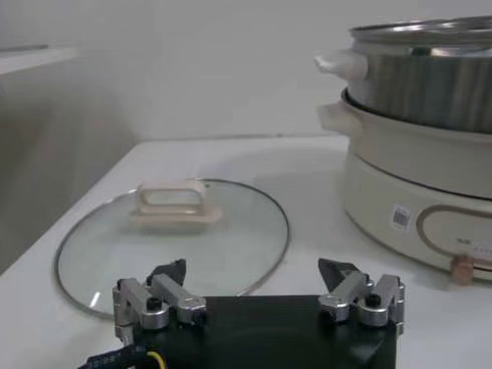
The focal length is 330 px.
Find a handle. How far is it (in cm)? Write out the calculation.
Pixel: (343, 63)
Endpoints: (316, 65), (367, 65)
Size in pixels = 367 - 316 = 51 px
Real size ≈ 5.0 cm
Depth = focal length * real size / size in pixels = 330 * 5.0 / 51 = 32.4 cm
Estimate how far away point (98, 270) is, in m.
0.365
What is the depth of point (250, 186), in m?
0.528
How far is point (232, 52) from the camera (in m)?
0.660
